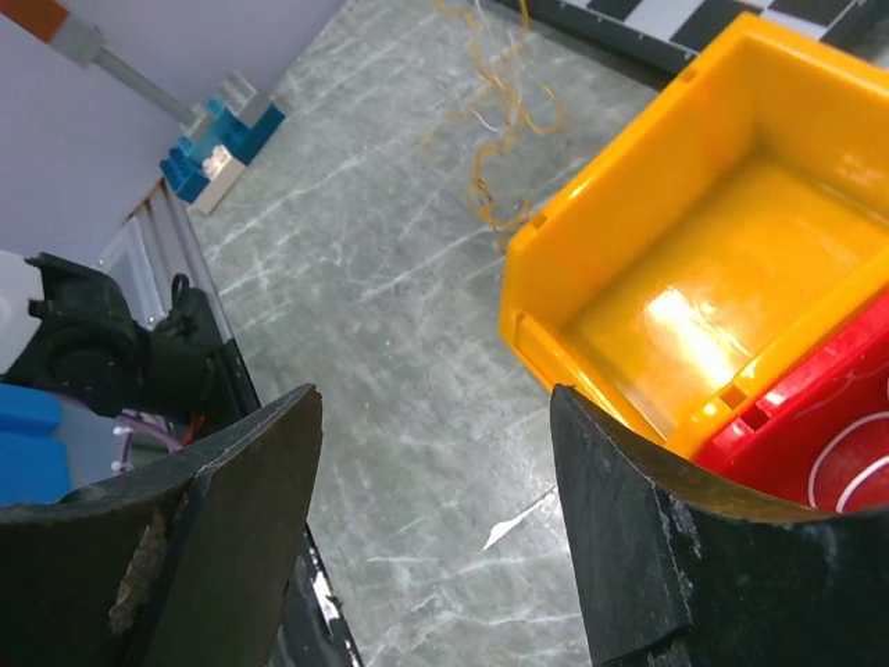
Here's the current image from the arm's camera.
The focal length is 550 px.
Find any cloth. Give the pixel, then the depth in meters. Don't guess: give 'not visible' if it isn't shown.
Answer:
not visible
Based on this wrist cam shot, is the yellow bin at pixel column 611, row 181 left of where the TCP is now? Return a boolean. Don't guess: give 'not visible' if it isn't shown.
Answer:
False
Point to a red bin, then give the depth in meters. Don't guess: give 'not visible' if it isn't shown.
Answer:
column 820, row 417, 0.207 meters
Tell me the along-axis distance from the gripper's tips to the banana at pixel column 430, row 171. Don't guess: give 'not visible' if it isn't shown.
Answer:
not visible
